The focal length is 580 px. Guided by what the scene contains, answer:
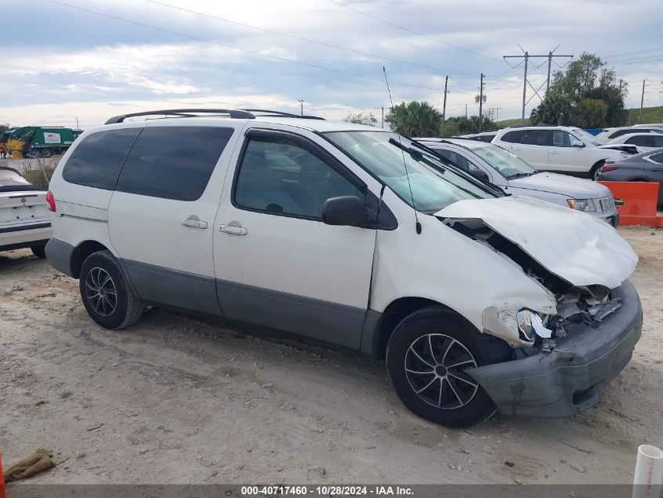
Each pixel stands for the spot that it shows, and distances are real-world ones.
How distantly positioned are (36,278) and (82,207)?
8.97ft

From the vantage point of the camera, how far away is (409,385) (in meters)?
3.74

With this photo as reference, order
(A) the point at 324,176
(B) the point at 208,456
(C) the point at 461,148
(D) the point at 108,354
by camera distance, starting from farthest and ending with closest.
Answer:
(C) the point at 461,148, (D) the point at 108,354, (A) the point at 324,176, (B) the point at 208,456

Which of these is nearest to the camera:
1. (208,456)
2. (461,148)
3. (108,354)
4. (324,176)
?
(208,456)

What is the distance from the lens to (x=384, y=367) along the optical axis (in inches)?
182

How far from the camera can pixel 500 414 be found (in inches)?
152

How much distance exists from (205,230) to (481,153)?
19.5 feet

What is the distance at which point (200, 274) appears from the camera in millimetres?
4620

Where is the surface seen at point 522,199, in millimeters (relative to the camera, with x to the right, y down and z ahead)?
(1584, -410, 4771)

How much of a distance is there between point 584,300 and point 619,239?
0.74 meters

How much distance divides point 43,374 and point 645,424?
439cm

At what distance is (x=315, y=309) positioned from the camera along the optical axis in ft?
13.3

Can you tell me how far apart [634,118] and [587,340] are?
80524 mm

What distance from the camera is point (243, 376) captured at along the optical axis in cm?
446

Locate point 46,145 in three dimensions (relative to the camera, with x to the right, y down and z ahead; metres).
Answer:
(-23.86, -8.62, 48.23)

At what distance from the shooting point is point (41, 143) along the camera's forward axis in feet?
157

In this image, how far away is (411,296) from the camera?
363 cm

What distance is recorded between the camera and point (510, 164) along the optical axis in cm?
926

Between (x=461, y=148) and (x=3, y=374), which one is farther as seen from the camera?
(x=461, y=148)

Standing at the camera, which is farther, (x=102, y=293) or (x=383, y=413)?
(x=102, y=293)

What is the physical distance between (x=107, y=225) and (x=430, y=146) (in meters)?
5.68

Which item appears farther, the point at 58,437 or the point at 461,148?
the point at 461,148

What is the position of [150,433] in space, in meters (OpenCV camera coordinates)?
(-1.15, 1.18, 3.67)
